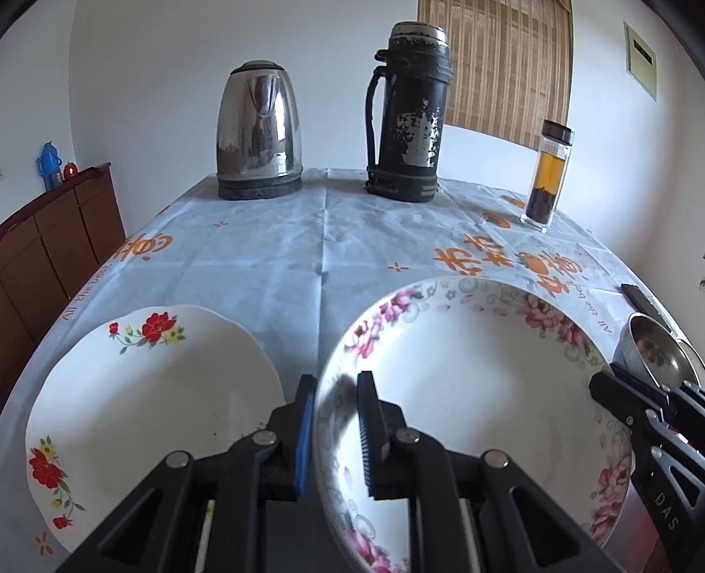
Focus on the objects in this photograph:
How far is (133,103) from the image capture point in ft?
4.095

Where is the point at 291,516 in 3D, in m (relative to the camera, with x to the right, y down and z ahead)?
(-0.029, 0.111, 0.105)

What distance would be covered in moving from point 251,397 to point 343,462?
0.066 meters

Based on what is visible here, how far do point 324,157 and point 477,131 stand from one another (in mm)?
1010

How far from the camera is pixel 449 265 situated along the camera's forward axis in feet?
1.022

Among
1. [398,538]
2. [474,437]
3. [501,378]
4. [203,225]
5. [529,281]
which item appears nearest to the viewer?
[398,538]

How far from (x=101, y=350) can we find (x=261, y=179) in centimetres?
37.4

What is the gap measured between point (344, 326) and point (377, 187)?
1.132 feet

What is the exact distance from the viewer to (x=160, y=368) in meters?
0.158

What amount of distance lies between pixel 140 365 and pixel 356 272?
0.208 metres

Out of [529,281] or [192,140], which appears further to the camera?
[192,140]

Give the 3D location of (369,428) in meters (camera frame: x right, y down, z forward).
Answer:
(0.006, 0.043, 0.081)

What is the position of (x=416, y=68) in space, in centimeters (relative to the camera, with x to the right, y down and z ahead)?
(10.4, -34.4, 35.0)

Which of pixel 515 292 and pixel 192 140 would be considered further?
pixel 192 140

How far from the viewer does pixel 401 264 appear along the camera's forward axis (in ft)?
0.992

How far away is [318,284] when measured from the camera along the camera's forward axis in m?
0.262

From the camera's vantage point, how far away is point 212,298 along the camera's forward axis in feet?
0.768

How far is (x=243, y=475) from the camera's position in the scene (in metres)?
0.056

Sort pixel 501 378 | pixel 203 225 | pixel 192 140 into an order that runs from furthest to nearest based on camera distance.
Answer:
pixel 192 140
pixel 203 225
pixel 501 378

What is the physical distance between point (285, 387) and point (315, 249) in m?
0.178

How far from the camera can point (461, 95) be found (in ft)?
4.682

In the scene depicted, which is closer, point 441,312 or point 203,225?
point 441,312

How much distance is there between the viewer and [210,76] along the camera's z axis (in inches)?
49.38
